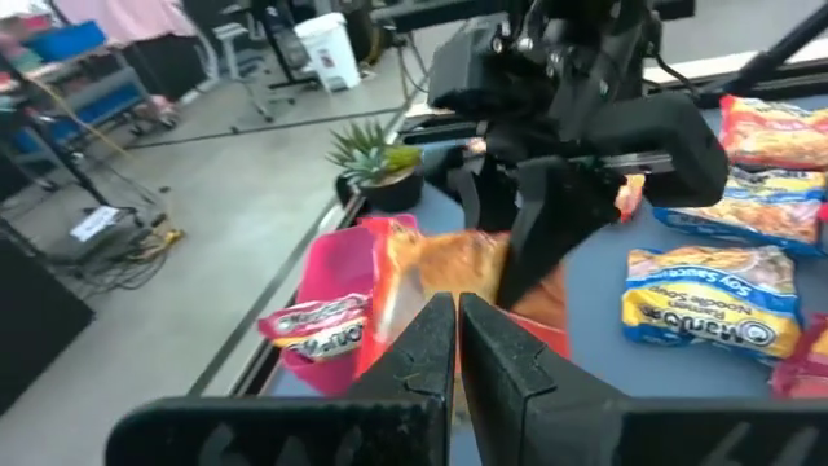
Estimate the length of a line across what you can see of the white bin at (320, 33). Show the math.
True size ≈ 39.3 cm
Opposite edges: (311, 58), (351, 47)
Size in pixels = sqrt((351 - 311)^2 + (58 - 47)^2) = 41 px
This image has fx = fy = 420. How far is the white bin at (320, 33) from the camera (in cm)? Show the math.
Distance = focal length * true size / size in pixels = 420 * 39.3 / 41 = 402.6 cm
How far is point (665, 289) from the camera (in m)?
0.346
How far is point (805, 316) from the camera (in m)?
0.323
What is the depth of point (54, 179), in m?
4.013
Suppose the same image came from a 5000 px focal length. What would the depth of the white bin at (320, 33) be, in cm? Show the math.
Distance = focal length * true size / size in pixels = 5000 * 39.3 / 41 = 4792.7 cm
